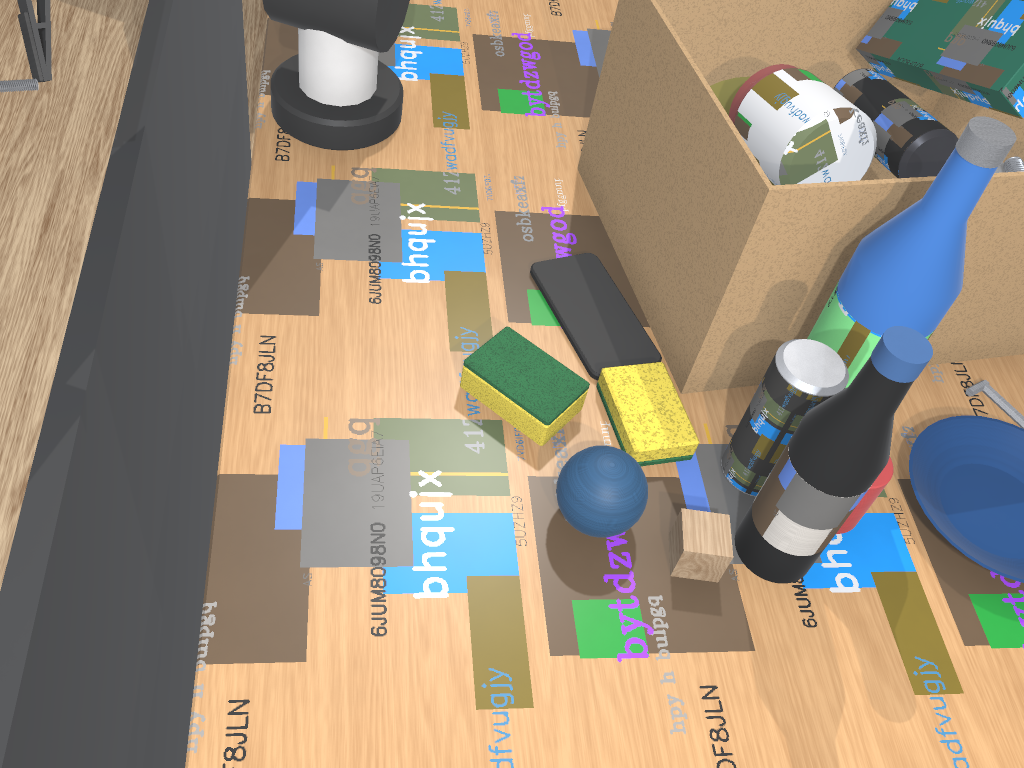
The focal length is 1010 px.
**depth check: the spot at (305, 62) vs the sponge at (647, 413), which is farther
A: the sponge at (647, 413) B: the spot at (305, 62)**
B

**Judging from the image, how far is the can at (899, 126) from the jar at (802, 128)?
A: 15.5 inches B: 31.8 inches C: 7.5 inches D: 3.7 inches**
D

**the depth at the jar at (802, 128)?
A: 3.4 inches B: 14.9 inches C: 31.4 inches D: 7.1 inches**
C

